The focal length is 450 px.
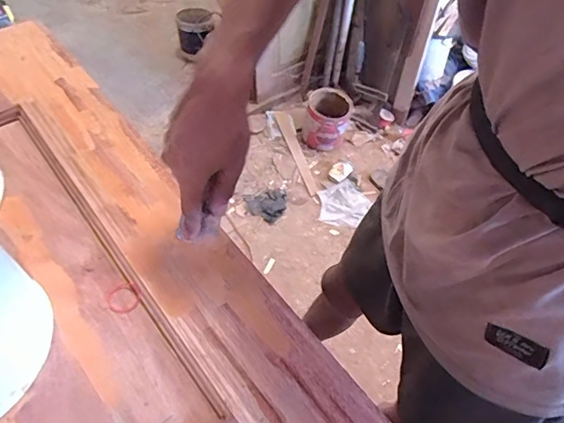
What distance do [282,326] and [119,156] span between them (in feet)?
1.011

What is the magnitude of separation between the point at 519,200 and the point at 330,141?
1567 millimetres

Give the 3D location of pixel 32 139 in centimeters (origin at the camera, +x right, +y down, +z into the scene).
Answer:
(-32.5, -9.4, 60.4)

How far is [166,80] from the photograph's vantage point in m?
2.251

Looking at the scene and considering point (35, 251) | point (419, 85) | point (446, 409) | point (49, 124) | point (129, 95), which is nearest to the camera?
point (35, 251)

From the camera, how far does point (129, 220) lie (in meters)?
0.516

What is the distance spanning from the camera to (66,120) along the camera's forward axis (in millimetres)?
619

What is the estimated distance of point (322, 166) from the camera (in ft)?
5.891

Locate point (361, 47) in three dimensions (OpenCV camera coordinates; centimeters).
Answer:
(32.5, -67.3, 181.6)

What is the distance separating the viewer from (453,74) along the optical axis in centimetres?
187.5

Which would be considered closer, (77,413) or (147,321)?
(77,413)

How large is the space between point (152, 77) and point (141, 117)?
0.324m

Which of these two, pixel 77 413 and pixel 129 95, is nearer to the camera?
pixel 77 413

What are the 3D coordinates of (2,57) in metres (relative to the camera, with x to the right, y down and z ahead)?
(-0.421, -0.233, 0.700)

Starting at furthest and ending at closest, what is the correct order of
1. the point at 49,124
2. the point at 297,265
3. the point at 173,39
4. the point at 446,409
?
the point at 173,39
the point at 297,265
the point at 49,124
the point at 446,409

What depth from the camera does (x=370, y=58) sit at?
72.41 inches

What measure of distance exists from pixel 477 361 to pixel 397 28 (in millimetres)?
1583

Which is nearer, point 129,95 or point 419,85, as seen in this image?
point 419,85

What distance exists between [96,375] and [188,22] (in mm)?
2102

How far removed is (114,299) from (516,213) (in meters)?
0.390

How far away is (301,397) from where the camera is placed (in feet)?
1.303

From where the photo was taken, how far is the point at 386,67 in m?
1.821

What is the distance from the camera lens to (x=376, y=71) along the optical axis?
184.8cm
